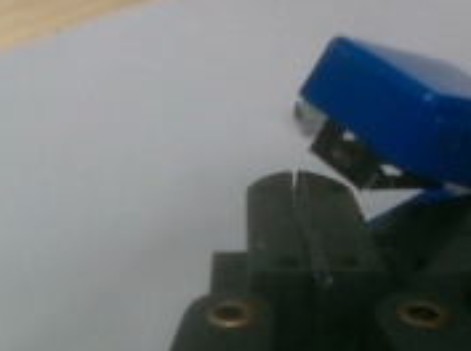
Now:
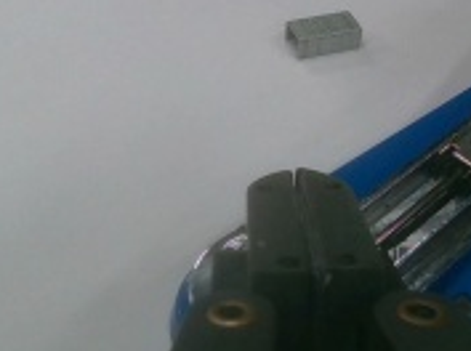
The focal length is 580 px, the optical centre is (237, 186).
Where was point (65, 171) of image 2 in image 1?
[93, 223]
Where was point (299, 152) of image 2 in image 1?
hidden
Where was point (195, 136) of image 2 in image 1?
[210, 200]
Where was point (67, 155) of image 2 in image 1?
[96, 209]
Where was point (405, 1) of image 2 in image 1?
hidden
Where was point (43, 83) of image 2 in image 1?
[77, 141]
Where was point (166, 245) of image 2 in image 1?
[181, 298]
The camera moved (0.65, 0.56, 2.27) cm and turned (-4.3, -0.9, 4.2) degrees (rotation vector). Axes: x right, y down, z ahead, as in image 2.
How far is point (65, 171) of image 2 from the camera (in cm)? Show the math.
Match in image 1: (93, 223)
Lens distortion: small
Without the rotation = (93, 223) rotated by (4.3, 0.9, -4.2) degrees = (104, 189)
Disparity in x = 104 - 65 = 39 px
Pixels from centre = 104 - 237 = -133 px
Depth = (focal length * move right - pixels from centre * move ahead) / disparity = (580 * 0.65 - (-133) * 2.27) / 39 = (377 - (-301.91)) / 39 = 678.91 / 39 = 17.4 cm
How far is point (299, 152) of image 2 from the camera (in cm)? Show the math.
Match in image 1: hidden, so can't triangulate
Depth: about 17.1 cm
